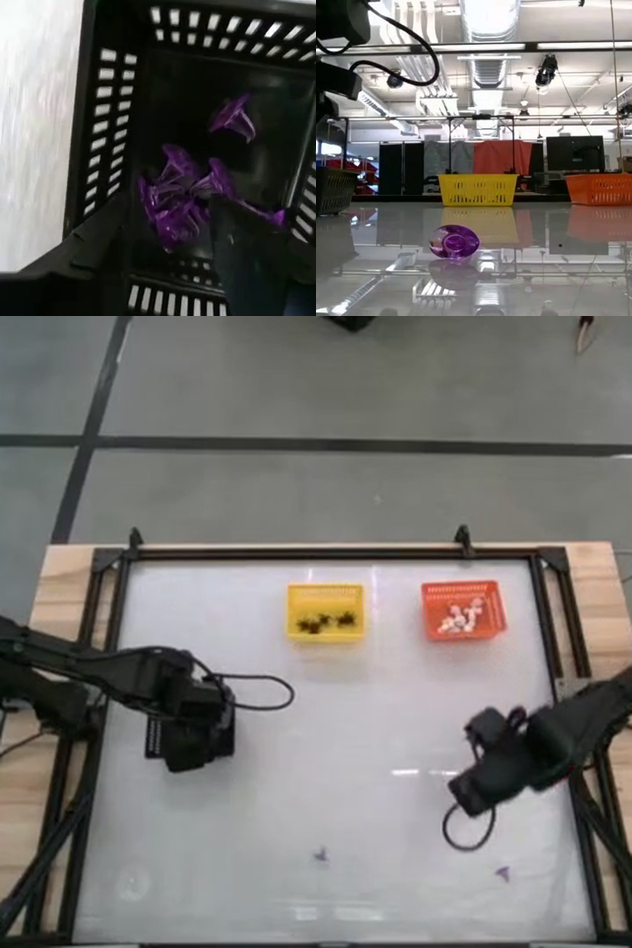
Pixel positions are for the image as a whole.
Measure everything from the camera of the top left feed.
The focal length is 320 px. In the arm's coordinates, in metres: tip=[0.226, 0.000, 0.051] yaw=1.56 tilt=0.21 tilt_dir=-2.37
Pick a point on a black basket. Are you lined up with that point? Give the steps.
Black basket: pixel (120, 119)
Spot straight below the gripper: (179, 168)
Error right in the image: about -0.027 m
Error up in the image: about 0.026 m
Image right, in the arm's axes = (cos(yaw), sin(yaw)) = (cos(1.56), sin(1.56)) = (0.011, 1.000)
Image up, in the arm's axes = (-sin(yaw), cos(yaw)) = (-1.000, 0.011)
Move = error right * image right + error up * image up = -0.027 * (0.011, 1.000) + 0.026 * (-1.000, 0.011) = (-0.026, -0.027) m
Goal = tip + move = (0.226, 0.000) + (-0.026, -0.027) = (0.200, -0.027) m
Distance to move = sqrt((-0.026)^2 + (-0.027)^2) = 0.037 m
Lined up (within 0.02 m)? 0.037 >= 0.02, so no
